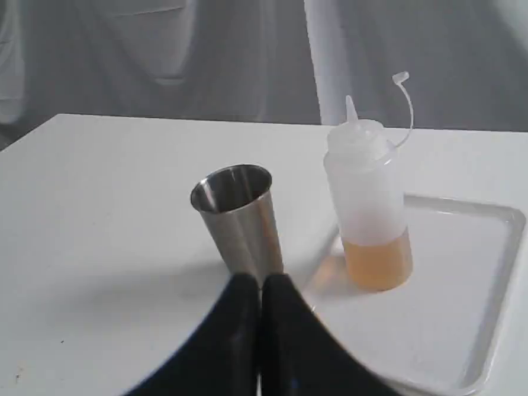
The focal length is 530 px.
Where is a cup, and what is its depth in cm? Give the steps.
Pixel: (242, 221)
Opposite edges: (214, 241), (273, 208)
Size in pixels = sqrt((273 - 214)**2 + (241 - 208)**2) = 68 px
Physical size ~ 7.2 cm
Distance from the camera = focal length * physical size / size in pixels = 530 * 7.2 / 68 = 56.1 cm
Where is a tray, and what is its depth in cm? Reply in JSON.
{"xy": [467, 308], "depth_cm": 52.9}
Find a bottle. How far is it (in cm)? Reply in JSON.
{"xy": [369, 202], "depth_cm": 48.7}
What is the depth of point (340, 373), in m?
0.08
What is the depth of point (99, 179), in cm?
93.2
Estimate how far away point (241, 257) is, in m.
0.58
